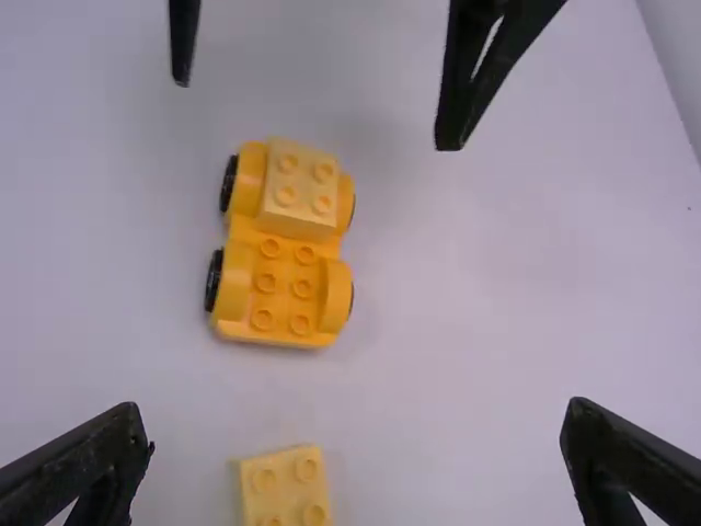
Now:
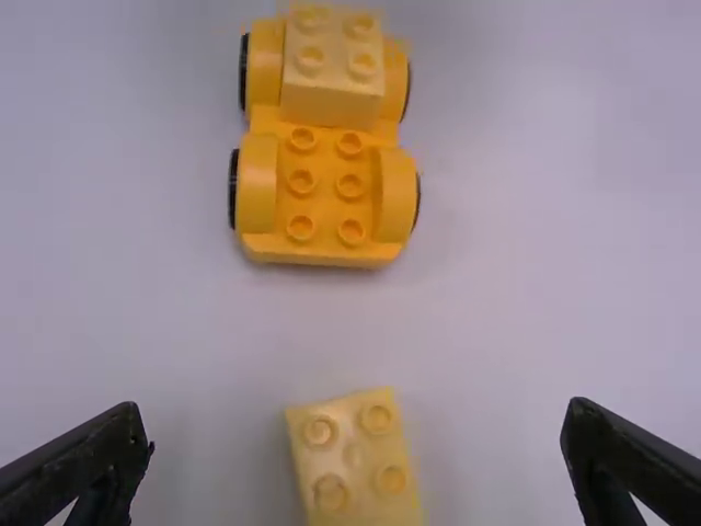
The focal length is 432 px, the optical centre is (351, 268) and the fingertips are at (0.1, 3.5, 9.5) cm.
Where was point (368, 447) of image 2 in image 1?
[299, 491]
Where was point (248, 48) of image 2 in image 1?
[236, 171]
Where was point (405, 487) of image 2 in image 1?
[325, 521]
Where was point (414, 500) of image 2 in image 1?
out of view
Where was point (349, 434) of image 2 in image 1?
[286, 480]
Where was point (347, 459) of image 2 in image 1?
[283, 499]
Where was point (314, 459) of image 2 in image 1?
[258, 498]
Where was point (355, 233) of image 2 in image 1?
[303, 326]
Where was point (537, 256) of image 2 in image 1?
[435, 344]
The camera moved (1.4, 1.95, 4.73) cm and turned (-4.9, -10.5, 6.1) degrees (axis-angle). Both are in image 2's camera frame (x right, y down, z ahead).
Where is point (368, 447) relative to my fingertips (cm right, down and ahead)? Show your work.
Same point in image 1: (299, 491)
Lens distortion: small
With the camera's turn undone = (299, 491) rotated by (4.9, 10.5, -6.1) degrees = (400, 446)
Parallax in x = 400 - 368 = 32 px
Pixels from centre = 400 - 351 = 49 px
Depth = (focal length × move right - pixels from centre × move ahead) / parallax = (432 × 1.4 - 49 × 4.73) / 32 = (604.8 - 231.77) / 32 = 373.03 / 32 = 11.7 cm
Right of the camera = (x - centre x) × depth / focal length = (368 - 351) × 11.7 / 432 = 0.5 cm
Down from the camera = (y - centre y) × depth / focal length = (447 - 268) × 11.7 / 432 = 4.8 cm
Offset = (right, down, depth) - fingertips = (0.5, 4.8, 11.7) - (0.1, 3.5, 9.5) = (0.4, 1.3, 2.2) cm
Between the fingers? no
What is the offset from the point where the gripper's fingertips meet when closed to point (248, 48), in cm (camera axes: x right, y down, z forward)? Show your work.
Same point in image 1: (236, 171)
Lens distortion: small
With the camera's turn undone = (236, 171) rotated by (4.9, 10.5, -6.1) degrees = (305, 144)
Parallax in y = 144 - 48 = 96 px
Pixels from centre = 144 - 268 = -124 px
Depth = (focal length × move down - pixels from centre × move ahead) / parallax = (432 × 1.95 - (-124) × 4.73) / 96 = (842.4 - (-586.52)) / 96 = 1428.92 / 96 = 14.9 cm
Right of the camera = (x - centre x) × depth / focal length = (248 - 351) × 14.9 / 432 = -3.6 cm
Down from the camera = (y - centre y) × depth / focal length = (48 - 268) × 14.9 / 432 = -7.6 cm
Offset = (right, down, depth) - fingertips = (-3.6, -7.6, 14.9) - (0.1, 3.5, 9.5) = (-3.7, -11.1, 5.4) cm
Between the fingers? no
